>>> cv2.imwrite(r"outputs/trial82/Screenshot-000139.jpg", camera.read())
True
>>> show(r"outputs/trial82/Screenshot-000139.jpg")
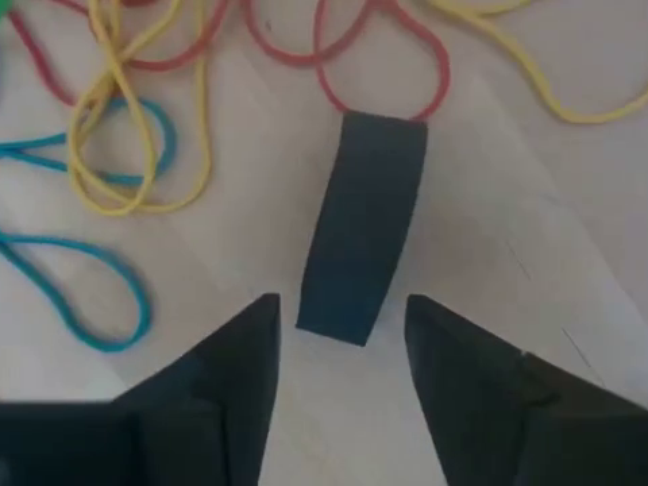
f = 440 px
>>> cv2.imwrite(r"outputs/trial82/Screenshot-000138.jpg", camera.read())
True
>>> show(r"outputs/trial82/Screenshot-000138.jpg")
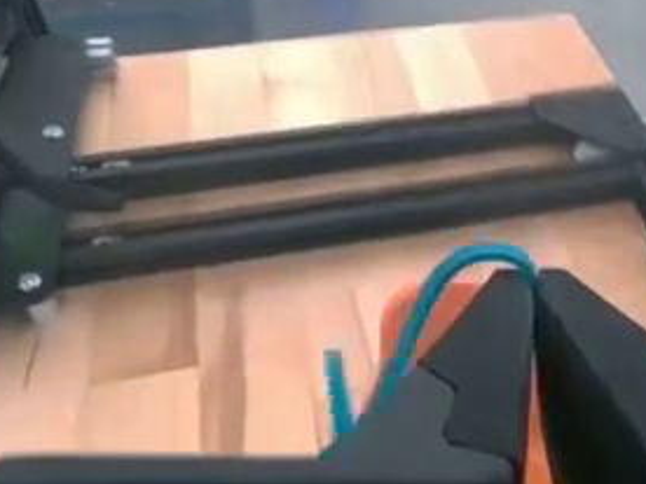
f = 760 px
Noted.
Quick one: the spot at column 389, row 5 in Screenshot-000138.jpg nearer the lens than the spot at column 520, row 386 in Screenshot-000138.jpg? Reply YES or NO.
NO
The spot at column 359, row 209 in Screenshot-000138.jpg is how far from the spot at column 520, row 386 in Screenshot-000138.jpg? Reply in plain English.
The segment joining the spot at column 520, row 386 in Screenshot-000138.jpg and the spot at column 359, row 209 in Screenshot-000138.jpg has a length of 32.8 cm.
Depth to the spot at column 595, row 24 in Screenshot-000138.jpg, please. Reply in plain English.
The camera sees the spot at column 595, row 24 in Screenshot-000138.jpg at a depth of 196.4 cm.
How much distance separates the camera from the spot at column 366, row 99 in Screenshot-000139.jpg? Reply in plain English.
Along the camera's viewing axis, the spot at column 366, row 99 in Screenshot-000139.jpg is 11.8 cm out.
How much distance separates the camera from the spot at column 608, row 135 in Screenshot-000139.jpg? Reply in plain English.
In camera coordinates, the spot at column 608, row 135 in Screenshot-000139.jpg has a depth of 11.4 cm.
